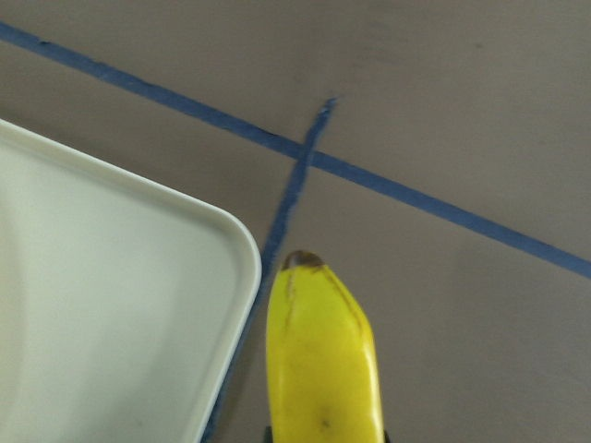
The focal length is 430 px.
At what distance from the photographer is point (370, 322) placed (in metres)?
0.25

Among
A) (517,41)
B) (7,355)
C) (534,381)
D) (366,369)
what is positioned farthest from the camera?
(517,41)

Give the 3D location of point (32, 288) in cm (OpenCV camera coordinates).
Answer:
(-14.4, 3.5, 23.4)

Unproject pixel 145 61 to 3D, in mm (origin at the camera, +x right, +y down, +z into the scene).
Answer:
(-90, -97, 256)

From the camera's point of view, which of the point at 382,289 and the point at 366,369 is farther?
the point at 382,289

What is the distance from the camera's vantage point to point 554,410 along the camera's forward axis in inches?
9.93

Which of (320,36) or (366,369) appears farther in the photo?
(320,36)

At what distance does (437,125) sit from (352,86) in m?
0.06

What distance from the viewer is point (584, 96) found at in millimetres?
277

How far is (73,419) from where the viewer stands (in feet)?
0.75

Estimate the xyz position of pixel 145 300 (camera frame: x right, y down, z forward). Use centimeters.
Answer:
(-8.3, 4.2, 23.8)

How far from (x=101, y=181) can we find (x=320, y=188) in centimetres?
12.5

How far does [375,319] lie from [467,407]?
74 mm

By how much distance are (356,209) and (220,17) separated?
0.14 metres

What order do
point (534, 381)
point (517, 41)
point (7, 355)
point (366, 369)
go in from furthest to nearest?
point (517, 41) → point (534, 381) → point (7, 355) → point (366, 369)

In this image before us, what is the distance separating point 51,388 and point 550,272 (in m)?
0.29

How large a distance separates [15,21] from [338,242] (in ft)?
0.76

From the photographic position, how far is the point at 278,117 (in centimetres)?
25.9

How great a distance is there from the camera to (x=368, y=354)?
0.436 feet

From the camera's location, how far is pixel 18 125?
245mm

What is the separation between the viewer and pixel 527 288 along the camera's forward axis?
0.26 meters

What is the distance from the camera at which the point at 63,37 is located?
0.831ft

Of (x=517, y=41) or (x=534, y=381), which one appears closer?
(x=534, y=381)
